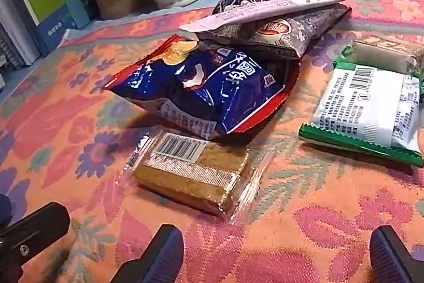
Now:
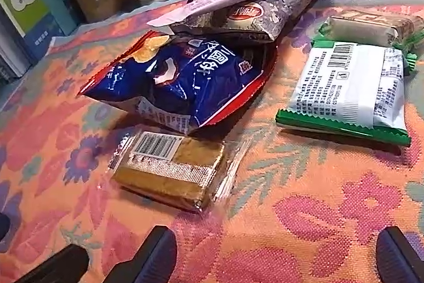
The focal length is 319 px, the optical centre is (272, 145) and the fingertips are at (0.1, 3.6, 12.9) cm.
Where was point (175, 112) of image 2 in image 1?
[199, 117]
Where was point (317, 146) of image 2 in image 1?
[336, 161]
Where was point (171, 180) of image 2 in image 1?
[195, 182]
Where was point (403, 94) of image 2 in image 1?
[417, 119]
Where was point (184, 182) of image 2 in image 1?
[208, 184]
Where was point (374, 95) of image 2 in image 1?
[393, 118]
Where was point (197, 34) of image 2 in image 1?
[224, 43]
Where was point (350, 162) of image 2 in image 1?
[367, 178]
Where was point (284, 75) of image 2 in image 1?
[305, 91]
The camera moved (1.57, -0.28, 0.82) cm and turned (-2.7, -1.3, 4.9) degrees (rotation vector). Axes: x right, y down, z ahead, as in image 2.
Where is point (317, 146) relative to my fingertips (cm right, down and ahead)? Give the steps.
Match in image 1: (336, 161)
Lens distortion: small
Without the rotation = (336, 161) rotated by (2.7, 1.3, -4.9) degrees = (344, 140)
Disparity in x = 344 − 317 = 27 px
Pixels from centre = 344 − 272 = 72 px
Depth = (focal length × move right − pixels from centre × move ahead) ÷ disparity = (319 × 1.57 − 72 × 0.82) ÷ 27 = (500.83 − 59.04) ÷ 27 = 441.79 ÷ 27 = 16.4 cm
Right of the camera = (x − centre x) × depth ÷ focal length = (317 − 272) × 16.4 ÷ 319 = 2.3 cm
Down from the camera = (y − centre y) × depth ÷ focal length = (146 − 145) × 16.4 ÷ 319 = 0.1 cm
From the fingertips = (right, down, depth) − fingertips = (2.3, 0.1, 16.4) − (0.1, 3.6, 12.9) = (2.2, -3.5, 3.5) cm
Is that point where the fingertips would close? no
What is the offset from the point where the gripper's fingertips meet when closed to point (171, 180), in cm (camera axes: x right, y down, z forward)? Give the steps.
Match in image 1: (195, 182)
Lens distortion: small
Without the rotation = (195, 182) rotated by (2.7, 1.3, -4.9) degrees = (206, 173)
Disparity in x = 206 − 171 = 35 px
Pixels from centre = 206 − 272 = -66 px
Depth = (focal length × move right − pixels from centre × move ahead) ÷ disparity = (319 × 1.57 − (-66) × 0.82) ÷ 35 = (500.83 − (-54.12)) ÷ 35 = 554.95 ÷ 35 = 15.9 cm
Right of the camera ≈ -5.2 cm
Down from the camera ≈ 1.8 cm
From the fingertips = (right, down, depth) − fingertips = (-5.2, 1.8, 15.9) − (0.1, 3.6, 12.9) = (-5.3, -1.8, 3.0) cm
Is that point where the fingertips would close? no
